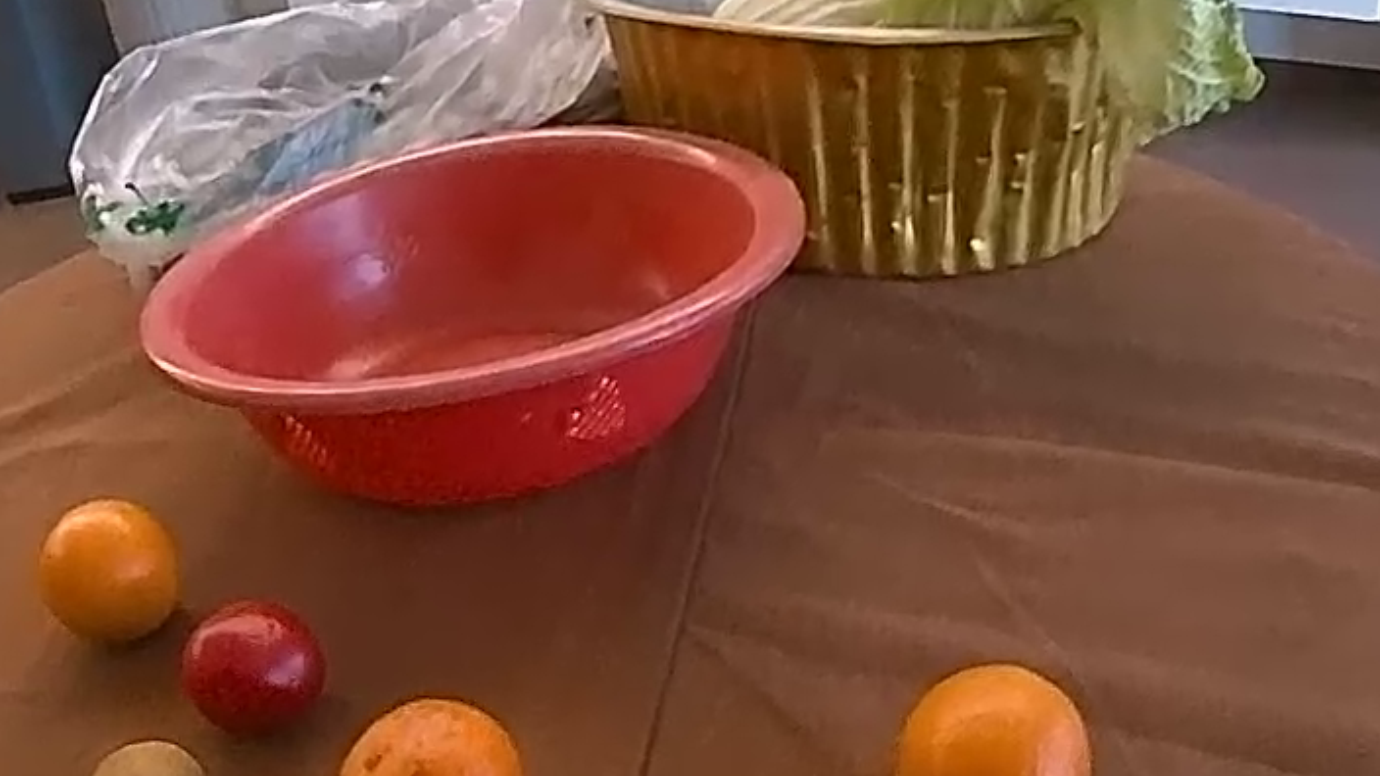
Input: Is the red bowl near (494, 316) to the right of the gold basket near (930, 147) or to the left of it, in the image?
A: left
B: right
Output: A
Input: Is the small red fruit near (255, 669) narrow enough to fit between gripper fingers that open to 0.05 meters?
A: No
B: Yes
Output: B
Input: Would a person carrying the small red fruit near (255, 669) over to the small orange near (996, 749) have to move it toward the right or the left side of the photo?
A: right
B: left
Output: A
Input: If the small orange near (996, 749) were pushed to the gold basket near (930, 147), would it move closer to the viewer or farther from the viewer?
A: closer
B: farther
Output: B
